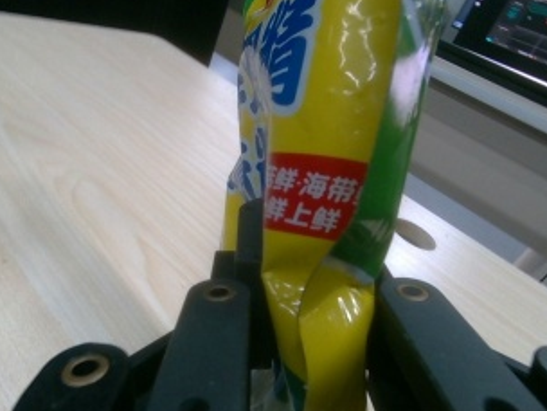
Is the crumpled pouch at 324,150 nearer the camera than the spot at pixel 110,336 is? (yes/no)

yes

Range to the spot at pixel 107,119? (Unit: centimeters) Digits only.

36.5

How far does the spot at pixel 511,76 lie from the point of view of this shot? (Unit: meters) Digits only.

1.222

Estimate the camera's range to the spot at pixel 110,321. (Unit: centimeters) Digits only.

19.6

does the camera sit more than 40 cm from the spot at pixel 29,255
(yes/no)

no

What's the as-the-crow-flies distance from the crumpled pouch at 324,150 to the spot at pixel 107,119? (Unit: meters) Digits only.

0.353

